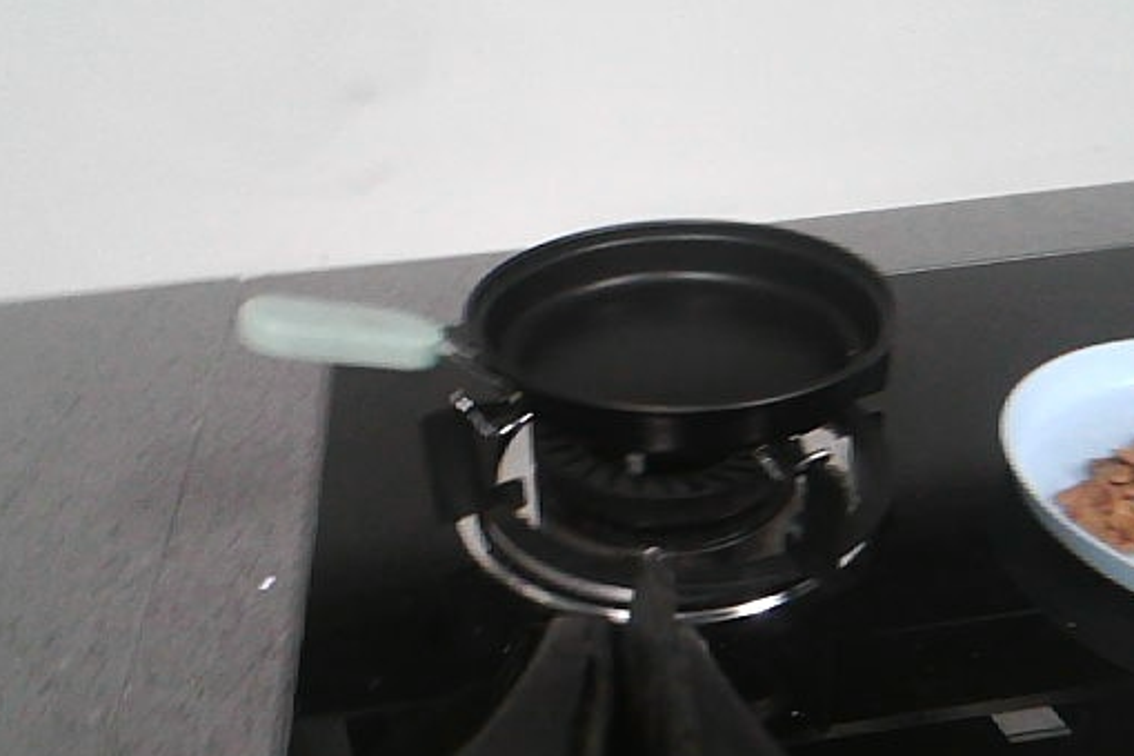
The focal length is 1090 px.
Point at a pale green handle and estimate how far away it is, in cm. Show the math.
Pixel: (279, 325)
Edges: (236, 321), (446, 344)
Size in pixels = √((446 - 236)² + (344 - 321)²) = 211 px
Real size ≈ 6.6 cm
Depth = focal length · real size / size in pixels = 1090 · 6.6 / 211 = 34.1 cm
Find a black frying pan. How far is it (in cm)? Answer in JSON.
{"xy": [679, 336], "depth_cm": 45.3}
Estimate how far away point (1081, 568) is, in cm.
41.1
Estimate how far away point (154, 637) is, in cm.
40.4
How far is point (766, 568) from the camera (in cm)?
39.6
